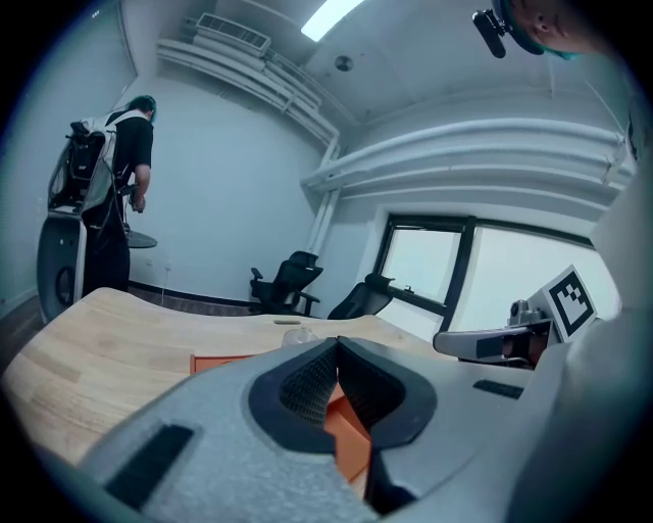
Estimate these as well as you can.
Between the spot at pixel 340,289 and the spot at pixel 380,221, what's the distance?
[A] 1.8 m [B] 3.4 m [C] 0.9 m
C
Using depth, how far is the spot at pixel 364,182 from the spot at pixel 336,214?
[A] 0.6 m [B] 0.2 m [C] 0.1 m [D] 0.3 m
A
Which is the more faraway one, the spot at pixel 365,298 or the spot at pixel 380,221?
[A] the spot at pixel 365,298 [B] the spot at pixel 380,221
B
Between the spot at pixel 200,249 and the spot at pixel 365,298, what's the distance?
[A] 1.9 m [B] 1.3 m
A
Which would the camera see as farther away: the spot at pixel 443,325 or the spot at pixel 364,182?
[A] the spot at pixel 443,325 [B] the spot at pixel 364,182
B
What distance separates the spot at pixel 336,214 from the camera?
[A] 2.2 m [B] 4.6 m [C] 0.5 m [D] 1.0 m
A
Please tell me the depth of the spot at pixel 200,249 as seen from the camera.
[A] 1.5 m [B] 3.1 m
A
